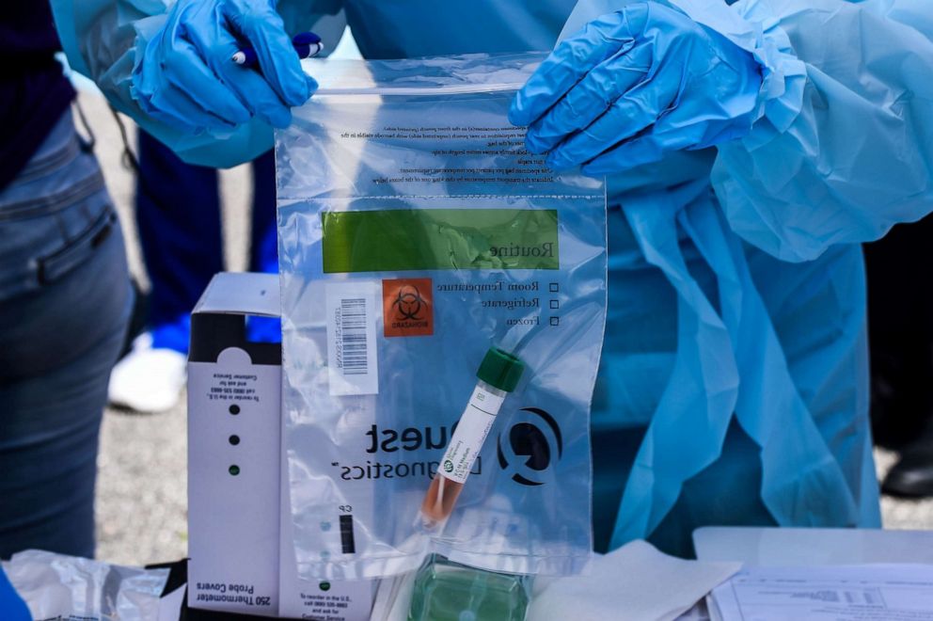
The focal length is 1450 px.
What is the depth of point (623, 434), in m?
1.02
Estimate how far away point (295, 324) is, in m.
0.84
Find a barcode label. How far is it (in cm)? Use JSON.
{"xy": [352, 338], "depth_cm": 84.0}
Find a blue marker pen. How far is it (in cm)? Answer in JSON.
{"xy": [297, 42], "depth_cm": 88.1}
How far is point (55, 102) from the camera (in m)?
1.13
